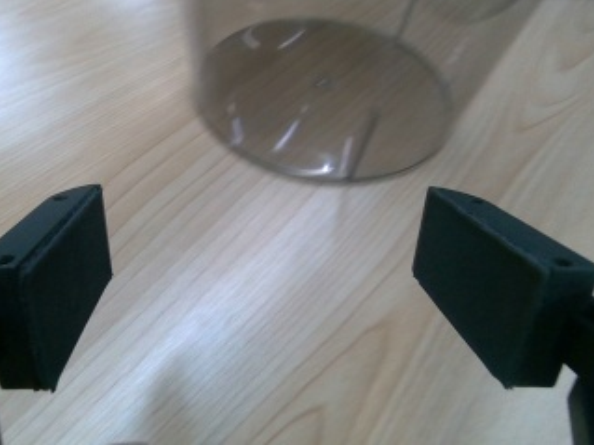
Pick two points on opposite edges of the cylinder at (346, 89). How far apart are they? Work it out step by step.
True size ≈ 16.1 cm
Edge pixels: (194, 89), (477, 89)
Size in the image = 477 - 194 = 283 px
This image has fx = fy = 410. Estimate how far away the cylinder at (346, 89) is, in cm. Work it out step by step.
Depth = focal length × true size / size in the image = 410 × 16.1 / 283 = 23.3 cm
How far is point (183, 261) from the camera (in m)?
0.161
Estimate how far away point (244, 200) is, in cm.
17.9
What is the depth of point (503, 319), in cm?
7.6
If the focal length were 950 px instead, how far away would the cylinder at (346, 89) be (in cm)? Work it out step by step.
Depth = focal length × true size / size in the image = 950 × 16.1 / 283 = 54.0 cm
